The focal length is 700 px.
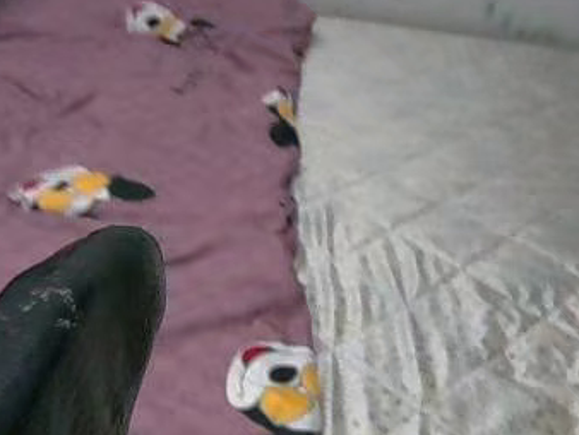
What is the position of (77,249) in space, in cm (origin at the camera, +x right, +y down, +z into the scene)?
(-2.7, 0.4, 9.0)

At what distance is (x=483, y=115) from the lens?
1055mm

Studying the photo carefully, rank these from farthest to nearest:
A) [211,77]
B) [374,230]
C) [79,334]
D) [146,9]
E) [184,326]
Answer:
[146,9] → [211,77] → [374,230] → [184,326] → [79,334]

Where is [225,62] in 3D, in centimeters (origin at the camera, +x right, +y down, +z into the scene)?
(-9.3, -22.8, 103.3)

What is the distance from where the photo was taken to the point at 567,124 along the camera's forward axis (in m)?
1.07

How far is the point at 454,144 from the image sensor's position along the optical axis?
958mm

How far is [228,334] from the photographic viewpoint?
576mm

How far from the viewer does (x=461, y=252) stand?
0.74 metres

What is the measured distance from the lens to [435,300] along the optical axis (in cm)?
67.0

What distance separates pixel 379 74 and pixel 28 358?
3.696 feet

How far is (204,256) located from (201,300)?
0.06 metres

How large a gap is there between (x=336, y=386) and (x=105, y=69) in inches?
23.54

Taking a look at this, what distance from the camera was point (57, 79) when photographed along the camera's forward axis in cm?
93.3

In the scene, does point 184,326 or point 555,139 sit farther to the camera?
point 555,139

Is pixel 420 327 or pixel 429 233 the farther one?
pixel 429 233

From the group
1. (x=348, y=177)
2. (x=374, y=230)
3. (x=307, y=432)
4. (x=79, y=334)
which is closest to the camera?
(x=79, y=334)

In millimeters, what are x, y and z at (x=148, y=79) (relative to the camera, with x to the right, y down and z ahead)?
(-190, -187, 957)

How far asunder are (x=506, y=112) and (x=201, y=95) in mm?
481

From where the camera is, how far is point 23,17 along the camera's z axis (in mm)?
1053

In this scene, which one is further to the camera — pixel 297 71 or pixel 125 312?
pixel 297 71

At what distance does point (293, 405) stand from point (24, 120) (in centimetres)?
52.3

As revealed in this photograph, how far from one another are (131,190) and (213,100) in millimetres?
231

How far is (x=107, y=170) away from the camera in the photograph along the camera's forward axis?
0.77 m
